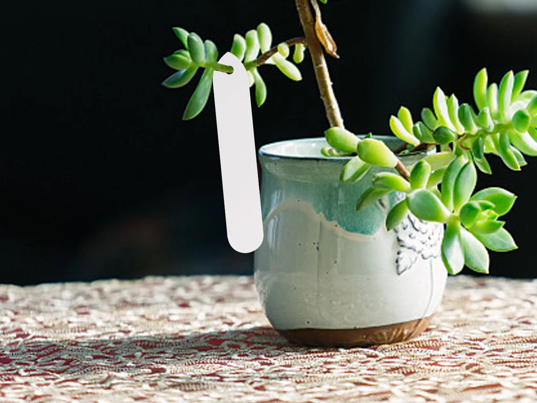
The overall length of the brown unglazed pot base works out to 5.8 cm.
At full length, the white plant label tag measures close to 8.0 cm.
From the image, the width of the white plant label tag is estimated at 1.3 cm.
